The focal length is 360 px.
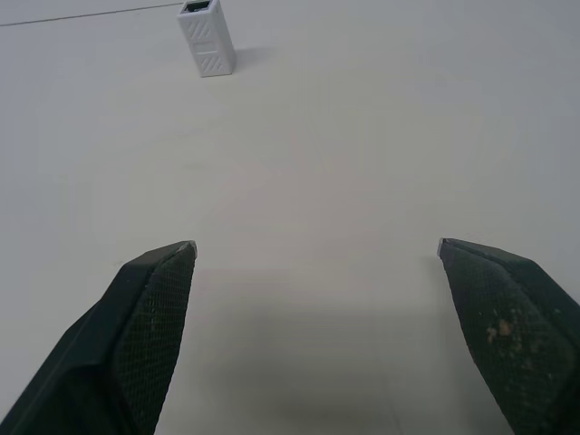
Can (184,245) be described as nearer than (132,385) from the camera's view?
No

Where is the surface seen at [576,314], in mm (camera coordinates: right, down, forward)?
(48, 16, 59)

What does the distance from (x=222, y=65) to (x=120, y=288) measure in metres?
0.156

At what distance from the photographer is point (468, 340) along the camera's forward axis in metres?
0.083

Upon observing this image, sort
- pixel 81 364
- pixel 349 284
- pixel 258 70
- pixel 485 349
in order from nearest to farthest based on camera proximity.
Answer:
1. pixel 81 364
2. pixel 485 349
3. pixel 349 284
4. pixel 258 70

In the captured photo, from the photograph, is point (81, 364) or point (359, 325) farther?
point (359, 325)

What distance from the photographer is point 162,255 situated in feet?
0.274

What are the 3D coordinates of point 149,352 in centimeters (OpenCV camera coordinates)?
(-2.7, 2.6, 6.8)

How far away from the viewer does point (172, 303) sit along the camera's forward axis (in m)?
0.081

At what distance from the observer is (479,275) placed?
3.10 inches

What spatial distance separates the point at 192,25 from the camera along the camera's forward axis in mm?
178

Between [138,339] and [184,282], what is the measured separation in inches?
1.12

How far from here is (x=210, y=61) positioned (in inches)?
7.54

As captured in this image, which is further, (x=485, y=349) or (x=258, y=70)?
(x=258, y=70)

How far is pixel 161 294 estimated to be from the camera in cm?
7.4

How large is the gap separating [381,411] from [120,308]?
0.210 ft

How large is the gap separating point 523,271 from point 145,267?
0.076m

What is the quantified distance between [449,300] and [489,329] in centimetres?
2.1

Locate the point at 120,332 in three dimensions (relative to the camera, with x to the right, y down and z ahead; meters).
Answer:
(-0.028, 0.019, 0.059)

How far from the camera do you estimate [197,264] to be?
0.357 ft

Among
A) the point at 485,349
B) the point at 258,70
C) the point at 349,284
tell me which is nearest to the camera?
the point at 485,349

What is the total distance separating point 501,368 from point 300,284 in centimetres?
5.3

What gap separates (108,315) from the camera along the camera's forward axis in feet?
0.202
